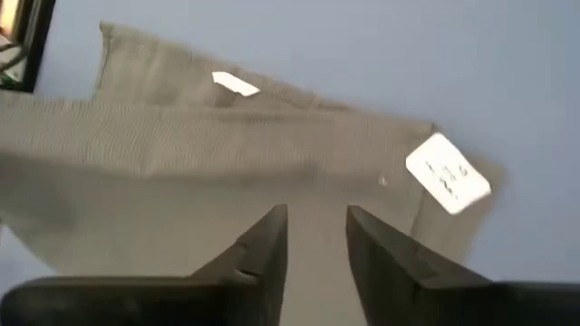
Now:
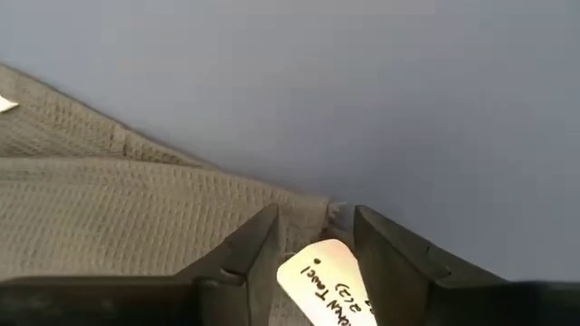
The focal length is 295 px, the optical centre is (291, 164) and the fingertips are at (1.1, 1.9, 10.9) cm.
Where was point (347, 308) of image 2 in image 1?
[449, 180]
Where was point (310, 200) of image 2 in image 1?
[422, 123]
